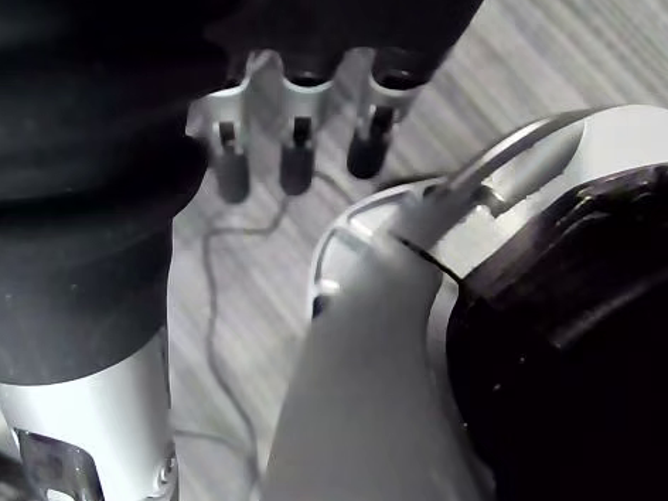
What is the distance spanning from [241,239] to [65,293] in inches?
22.70

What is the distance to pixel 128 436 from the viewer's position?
8.6 centimetres

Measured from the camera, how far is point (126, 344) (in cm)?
7.6

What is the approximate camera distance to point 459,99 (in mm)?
588

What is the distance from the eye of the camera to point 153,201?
0.235 ft

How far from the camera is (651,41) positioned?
0.560 m

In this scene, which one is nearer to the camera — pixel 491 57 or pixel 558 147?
pixel 558 147

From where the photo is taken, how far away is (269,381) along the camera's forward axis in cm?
63.2

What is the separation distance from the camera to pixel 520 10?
577 millimetres

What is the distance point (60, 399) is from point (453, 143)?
585 mm

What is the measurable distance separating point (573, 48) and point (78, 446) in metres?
0.667

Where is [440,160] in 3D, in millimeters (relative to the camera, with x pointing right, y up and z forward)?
(141, 121, 593)

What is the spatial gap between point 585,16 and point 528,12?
65 millimetres

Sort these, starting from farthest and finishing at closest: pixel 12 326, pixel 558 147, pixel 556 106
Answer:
1. pixel 556 106
2. pixel 558 147
3. pixel 12 326

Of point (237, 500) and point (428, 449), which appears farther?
point (237, 500)

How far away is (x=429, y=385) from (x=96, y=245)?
123mm

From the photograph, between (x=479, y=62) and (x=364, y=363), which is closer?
(x=364, y=363)

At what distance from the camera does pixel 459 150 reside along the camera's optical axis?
590 millimetres

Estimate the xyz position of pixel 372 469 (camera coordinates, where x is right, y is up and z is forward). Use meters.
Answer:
(0.011, -0.066, 0.134)

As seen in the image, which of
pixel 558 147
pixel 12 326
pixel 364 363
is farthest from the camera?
pixel 558 147

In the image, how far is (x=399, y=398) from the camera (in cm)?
15.1

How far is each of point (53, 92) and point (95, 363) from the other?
1.79 inches

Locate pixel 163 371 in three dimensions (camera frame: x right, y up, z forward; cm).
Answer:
(-3.9, -2.8, 9.4)
